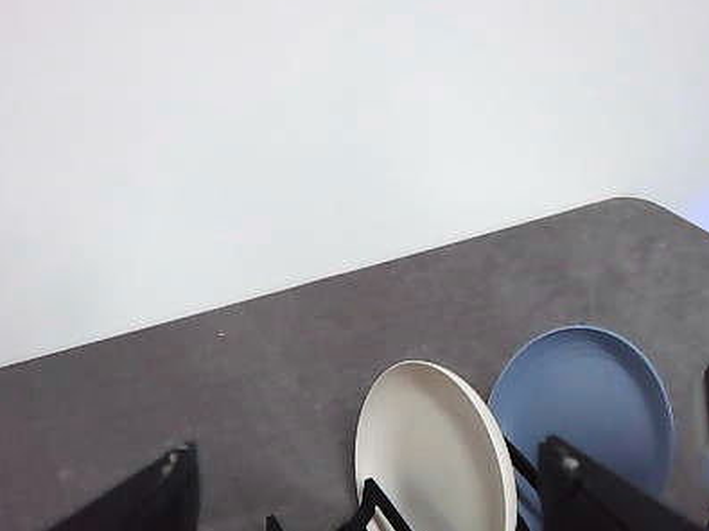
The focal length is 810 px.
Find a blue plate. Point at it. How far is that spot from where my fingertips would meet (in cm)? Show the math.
Where the fingertips would meet: at (370, 467), depth ≈ 13.3 cm
Blue plate: at (582, 386), depth ≈ 74.0 cm
Ahead = object depth - fingertip depth = 74.0 - 13.3 = 60.7 cm
Right of the fingertips ≈ 19.2 cm
Down from the fingertips ≈ 4.9 cm
Total distance = sqrt(ahead^2 + right^2 + down^2) = sqrt(60.7^2 + 19.2^2 + 4.9^2) = 63.9 cm
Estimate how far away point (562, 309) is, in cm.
103.5
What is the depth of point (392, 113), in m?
1.005
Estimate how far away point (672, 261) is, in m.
1.133
